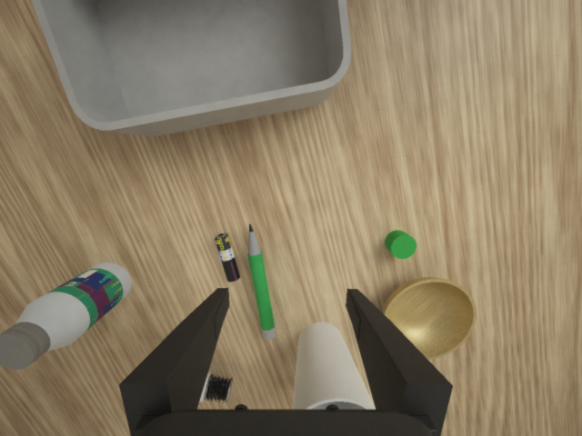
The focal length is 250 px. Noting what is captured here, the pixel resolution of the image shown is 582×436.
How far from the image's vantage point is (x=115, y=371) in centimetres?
30.2

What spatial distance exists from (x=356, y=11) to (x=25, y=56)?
29.2 centimetres

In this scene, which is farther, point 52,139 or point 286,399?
point 286,399

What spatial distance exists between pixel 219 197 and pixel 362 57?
186 mm

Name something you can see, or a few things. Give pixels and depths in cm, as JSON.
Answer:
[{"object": "bottle", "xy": [64, 314], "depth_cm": 19.7}, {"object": "bowl", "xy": [432, 314], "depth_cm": 28.3}, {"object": "cap", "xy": [400, 244], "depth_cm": 24.7}, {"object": "bin", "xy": [194, 59], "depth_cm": 21.7}, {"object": "marker", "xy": [261, 287], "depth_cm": 25.9}, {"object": "battery", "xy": [227, 257], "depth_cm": 25.2}]

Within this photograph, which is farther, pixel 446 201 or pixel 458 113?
pixel 446 201

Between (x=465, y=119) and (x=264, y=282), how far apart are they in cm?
25.4

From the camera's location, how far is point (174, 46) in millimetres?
214

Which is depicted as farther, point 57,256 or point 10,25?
point 57,256

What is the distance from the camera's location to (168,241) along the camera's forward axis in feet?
0.857

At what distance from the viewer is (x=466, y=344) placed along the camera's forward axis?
0.979ft

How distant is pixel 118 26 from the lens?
0.210 metres

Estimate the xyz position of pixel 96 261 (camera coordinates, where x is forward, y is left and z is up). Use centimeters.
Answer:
(26.6, 20.9, -4.6)

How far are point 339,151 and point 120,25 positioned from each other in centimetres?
21.8

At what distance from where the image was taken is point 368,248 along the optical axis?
26.6cm

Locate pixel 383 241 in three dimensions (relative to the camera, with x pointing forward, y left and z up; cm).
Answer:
(26.4, -9.9, -2.5)

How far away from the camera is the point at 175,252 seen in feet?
0.868

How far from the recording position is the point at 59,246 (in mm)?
261
